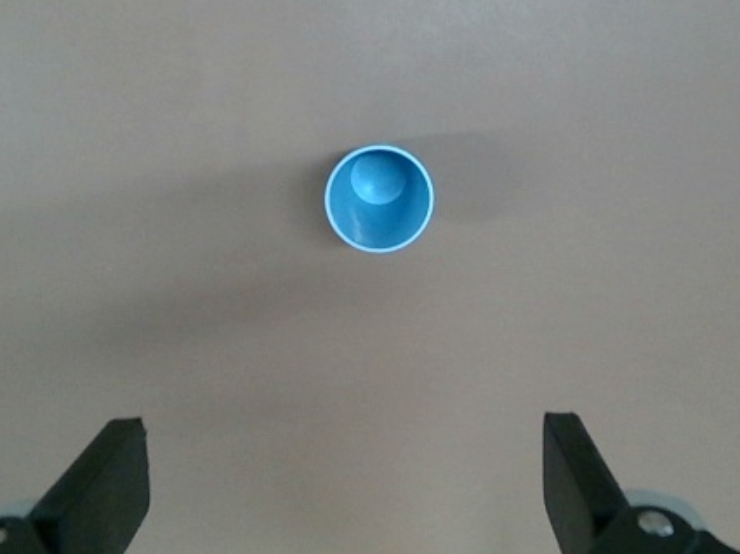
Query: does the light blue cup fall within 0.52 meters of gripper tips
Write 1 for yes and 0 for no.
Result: 1
